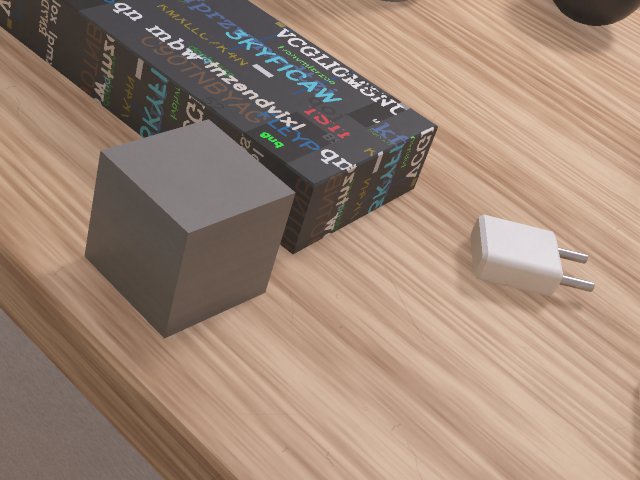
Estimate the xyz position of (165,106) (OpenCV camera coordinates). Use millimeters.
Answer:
(-65, -56, 432)

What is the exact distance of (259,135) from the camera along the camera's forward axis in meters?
0.409

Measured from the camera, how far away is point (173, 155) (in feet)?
1.186

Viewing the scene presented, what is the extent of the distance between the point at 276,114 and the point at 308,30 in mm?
158

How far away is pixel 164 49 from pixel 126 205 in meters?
0.113

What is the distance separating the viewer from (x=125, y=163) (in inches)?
13.81

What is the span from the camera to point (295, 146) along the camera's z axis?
40.9cm

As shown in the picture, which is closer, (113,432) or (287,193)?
(287,193)

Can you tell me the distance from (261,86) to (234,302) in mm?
106

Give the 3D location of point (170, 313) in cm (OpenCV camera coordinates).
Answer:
(-5.1, 2.5, 35.3)

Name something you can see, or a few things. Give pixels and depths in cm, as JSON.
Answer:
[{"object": "plug", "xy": [521, 257], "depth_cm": 42.8}]

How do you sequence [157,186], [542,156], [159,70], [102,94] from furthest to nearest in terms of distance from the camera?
1. [542,156]
2. [102,94]
3. [159,70]
4. [157,186]

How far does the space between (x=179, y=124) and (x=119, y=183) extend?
3.35 inches

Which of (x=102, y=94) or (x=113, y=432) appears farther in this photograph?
(x=113, y=432)

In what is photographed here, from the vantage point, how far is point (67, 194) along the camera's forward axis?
40.7 cm

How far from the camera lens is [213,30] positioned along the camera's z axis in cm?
46.5

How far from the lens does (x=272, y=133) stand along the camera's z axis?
412 mm

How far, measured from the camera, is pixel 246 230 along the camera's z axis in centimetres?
35.5
